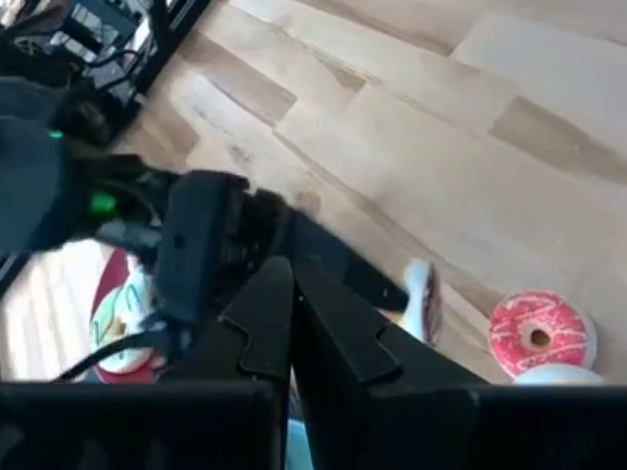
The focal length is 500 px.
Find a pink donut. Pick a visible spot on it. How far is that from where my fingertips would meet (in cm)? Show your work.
Where the fingertips would meet: at (297, 285), depth ≈ 11.0 cm
Pink donut: at (543, 332), depth ≈ 25.3 cm
Forward = object depth − fingertip depth = 25.3 − 11.0 = 14.3 cm
Right of the fingertips ≈ 14.0 cm
Down from the fingertips ≈ 5.0 cm
Distance = √(forward² + right² + down²) = √(14.3² + 14.0² + 5.0²) = 20.6 cm
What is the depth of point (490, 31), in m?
0.366
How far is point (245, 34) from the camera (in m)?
0.616
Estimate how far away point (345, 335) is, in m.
0.070
